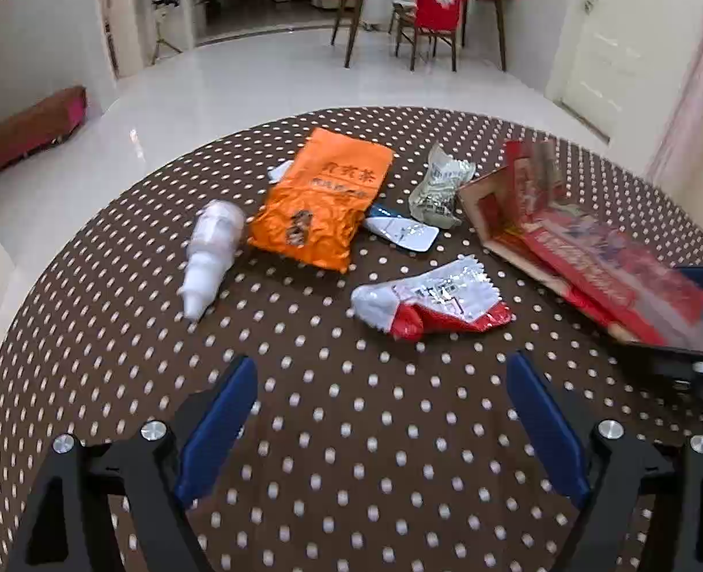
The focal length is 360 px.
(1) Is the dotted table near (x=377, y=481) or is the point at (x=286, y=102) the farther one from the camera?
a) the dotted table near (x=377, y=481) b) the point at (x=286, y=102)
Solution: b
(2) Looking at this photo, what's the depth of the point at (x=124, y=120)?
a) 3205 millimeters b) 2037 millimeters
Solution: b
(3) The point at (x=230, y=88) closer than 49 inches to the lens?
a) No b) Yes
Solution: a
